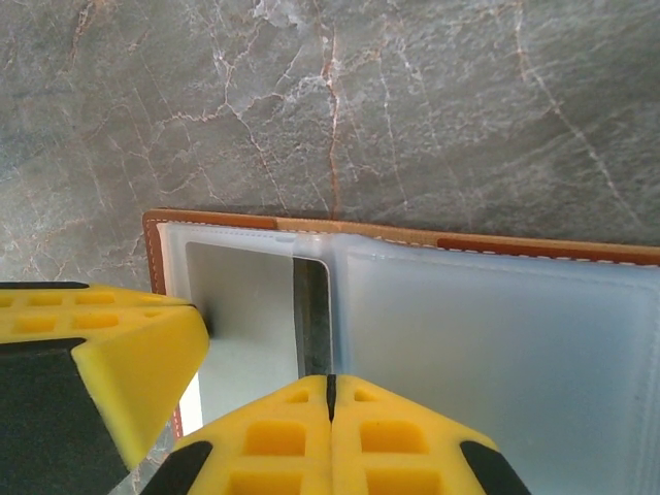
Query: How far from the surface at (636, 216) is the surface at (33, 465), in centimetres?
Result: 12.5 cm
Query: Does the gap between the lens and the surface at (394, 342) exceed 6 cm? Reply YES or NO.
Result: YES
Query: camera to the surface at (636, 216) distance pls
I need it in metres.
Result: 0.067 m
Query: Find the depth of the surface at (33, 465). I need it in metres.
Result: 0.083 m
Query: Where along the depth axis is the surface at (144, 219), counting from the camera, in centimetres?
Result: 13.7 cm
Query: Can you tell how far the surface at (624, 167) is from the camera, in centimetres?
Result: 6.6 cm
